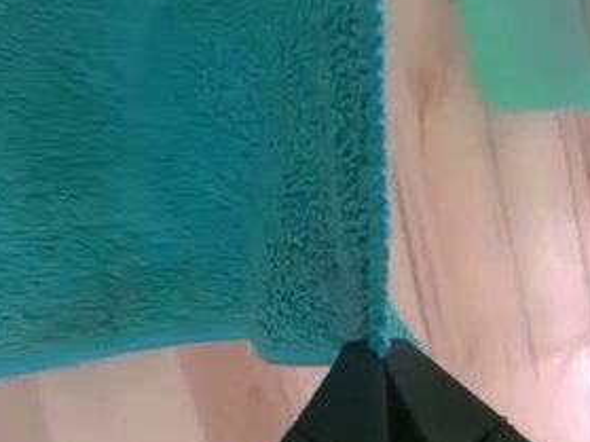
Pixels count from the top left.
The surface at (x=142, y=430): less than 30 centimetres from camera?
=> Yep.
In the actual world, the surface at (x=142, y=271) is how far from the surface at (x=512, y=322)? Measure in centimeters.
=> 20.1 centimetres.
Estimate how far from the lens the surface at (x=13, y=290) is. Measure in centimeters.
=> 18.6 centimetres.
The surface at (x=142, y=271) — depth? Measure in centimeters.
=> 20.4 centimetres.
What distance separates the surface at (x=586, y=394) from the camera? Measure in centimeters.
=> 37.2 centimetres.
How far from the camera would you say the surface at (x=512, y=322) is? Measure in centimeters.
=> 33.1 centimetres.
What's the z-distance of the surface at (x=411, y=117) from the camera? Measure in centimeters.
=> 29.1 centimetres.
camera to the surface at (x=508, y=223) distance pls
Measure in centimeters.
=> 33.2 centimetres.
